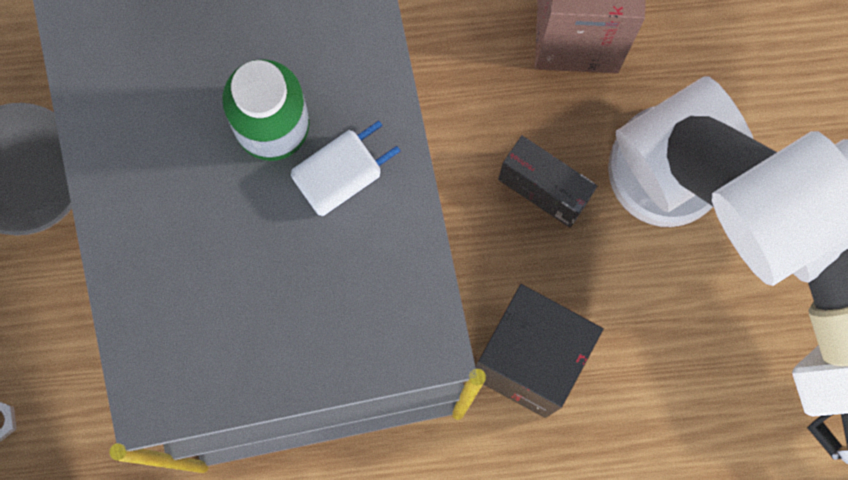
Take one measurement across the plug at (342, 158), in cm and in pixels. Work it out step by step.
Real size ≈ 3.3 cm
Endpoints: (331, 142), (362, 187)
Size in the image = √((362 − 331)² + (187 − 142)²) = 55 px
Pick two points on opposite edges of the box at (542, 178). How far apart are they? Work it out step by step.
Real size ≈ 7.6 cm
Endpoints: (507, 155), (584, 207)
Size in the image = √((584 − 507)² + (207 − 155)²) = 93 px
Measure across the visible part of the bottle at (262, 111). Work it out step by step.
Real size ≈ 4.5 cm
Endpoints: (229, 122), (303, 98)
Size in the image = √((303 − 229)² + (122 − 98)²) = 78 px
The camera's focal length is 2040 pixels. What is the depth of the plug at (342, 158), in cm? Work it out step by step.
Distance from the camera = focal length × real size ÷ size in the image = 2040 × 3.3 ÷ 55 = 122.4 cm
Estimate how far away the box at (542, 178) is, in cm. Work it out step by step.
Distance from the camera = focal length × real size ÷ size in the image = 2040 × 7.6 ÷ 93 = 166.7 cm
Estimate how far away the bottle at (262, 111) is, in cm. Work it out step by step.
Distance from the camera = focal length × real size ÷ size in the image = 2040 × 4.5 ÷ 78 = 117.7 cm
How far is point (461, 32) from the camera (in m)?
1.772
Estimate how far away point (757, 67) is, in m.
1.770
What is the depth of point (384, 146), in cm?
124.8
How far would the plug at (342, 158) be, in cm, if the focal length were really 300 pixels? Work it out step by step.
Distance from the camera = focal length × real size ÷ size in the image = 300 × 3.3 ÷ 55 = 18.0 cm
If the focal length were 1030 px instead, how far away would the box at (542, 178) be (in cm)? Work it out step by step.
Distance from the camera = focal length × real size ÷ size in the image = 1030 × 7.6 ÷ 93 = 84.2 cm
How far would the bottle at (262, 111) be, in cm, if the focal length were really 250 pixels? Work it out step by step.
Distance from the camera = focal length × real size ÷ size in the image = 250 × 4.5 ÷ 78 = 14.4 cm
